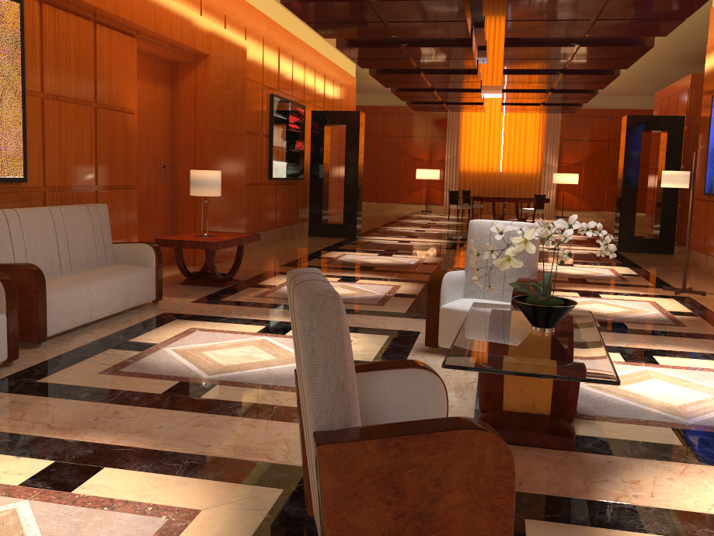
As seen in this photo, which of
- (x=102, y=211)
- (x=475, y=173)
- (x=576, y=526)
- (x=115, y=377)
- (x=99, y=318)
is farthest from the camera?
(x=475, y=173)

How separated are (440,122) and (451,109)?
3787mm

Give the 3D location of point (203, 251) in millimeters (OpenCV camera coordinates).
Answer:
(-2034, -222, 9117)

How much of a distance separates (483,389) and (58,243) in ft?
12.7

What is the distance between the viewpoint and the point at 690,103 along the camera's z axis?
547 inches

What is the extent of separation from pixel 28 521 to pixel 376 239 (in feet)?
37.0

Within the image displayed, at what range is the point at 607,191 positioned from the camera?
77.1 feet

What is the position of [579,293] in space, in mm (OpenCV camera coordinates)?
(2567, 290, 7917)

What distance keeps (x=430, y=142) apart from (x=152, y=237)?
17174mm

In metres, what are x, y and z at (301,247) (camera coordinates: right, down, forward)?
(-0.96, -0.35, 11.79)

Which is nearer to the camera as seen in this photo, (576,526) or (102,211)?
(576,526)

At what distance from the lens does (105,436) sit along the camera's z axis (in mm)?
3319

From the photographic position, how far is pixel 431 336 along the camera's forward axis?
16.5 ft

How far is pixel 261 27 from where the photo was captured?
434 inches

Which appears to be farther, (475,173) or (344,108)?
(475,173)

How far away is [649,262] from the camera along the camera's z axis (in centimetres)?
1121

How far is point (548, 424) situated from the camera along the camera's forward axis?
11.2 ft

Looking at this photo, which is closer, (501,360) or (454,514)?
(454,514)

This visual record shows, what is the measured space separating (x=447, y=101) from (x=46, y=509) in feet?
55.5

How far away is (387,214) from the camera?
2250 cm

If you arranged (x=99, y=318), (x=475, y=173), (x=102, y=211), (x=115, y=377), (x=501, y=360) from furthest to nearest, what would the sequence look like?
(x=475, y=173), (x=102, y=211), (x=99, y=318), (x=115, y=377), (x=501, y=360)

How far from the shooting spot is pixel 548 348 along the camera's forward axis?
129 inches

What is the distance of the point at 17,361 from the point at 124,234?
2.96 meters
